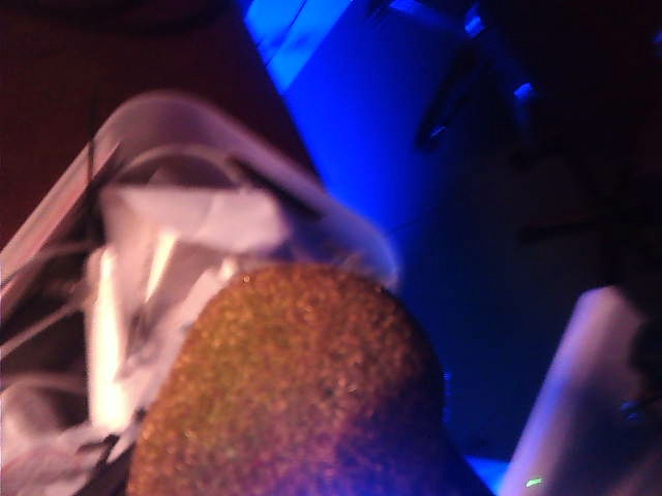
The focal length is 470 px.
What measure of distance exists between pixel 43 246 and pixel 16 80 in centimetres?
12.5

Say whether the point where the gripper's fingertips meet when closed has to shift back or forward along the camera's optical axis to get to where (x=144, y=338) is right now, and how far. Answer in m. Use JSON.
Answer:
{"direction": "forward", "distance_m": 0.093}

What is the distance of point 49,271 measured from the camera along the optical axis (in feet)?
0.647

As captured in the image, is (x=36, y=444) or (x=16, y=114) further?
(x=16, y=114)

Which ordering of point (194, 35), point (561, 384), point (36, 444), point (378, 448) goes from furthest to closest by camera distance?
point (561, 384), point (194, 35), point (36, 444), point (378, 448)

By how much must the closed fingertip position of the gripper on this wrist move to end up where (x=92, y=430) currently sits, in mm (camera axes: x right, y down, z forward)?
(-91, 36, 97)

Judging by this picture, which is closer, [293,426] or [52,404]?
[293,426]

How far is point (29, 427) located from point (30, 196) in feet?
0.395

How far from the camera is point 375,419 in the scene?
74mm

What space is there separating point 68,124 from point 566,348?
45.7cm

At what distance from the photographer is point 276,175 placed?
23.2 cm

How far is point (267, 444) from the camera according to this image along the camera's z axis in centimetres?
7.2

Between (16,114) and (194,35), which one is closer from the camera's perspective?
(16,114)

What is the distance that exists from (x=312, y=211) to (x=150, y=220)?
86 millimetres

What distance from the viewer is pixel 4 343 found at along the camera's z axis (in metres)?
0.187

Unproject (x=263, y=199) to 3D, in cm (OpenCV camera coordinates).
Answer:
(-3.6, -2.3, 22.2)

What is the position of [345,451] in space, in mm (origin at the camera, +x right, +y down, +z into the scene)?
(1, 31, 71)

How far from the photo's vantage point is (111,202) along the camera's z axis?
0.625 ft

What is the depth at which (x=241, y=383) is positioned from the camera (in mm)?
77

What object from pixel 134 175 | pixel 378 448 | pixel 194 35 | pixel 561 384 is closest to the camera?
pixel 378 448

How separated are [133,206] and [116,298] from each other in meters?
0.038

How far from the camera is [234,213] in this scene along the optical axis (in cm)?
20.3

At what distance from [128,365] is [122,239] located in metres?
0.050

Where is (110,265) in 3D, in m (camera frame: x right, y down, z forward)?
(-0.093, 0.006, 0.191)

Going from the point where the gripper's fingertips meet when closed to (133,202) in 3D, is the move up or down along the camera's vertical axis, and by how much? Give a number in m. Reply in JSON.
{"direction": "up", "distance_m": 0.056}

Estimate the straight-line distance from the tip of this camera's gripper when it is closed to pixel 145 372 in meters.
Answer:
0.115

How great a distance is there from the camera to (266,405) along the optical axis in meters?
0.075
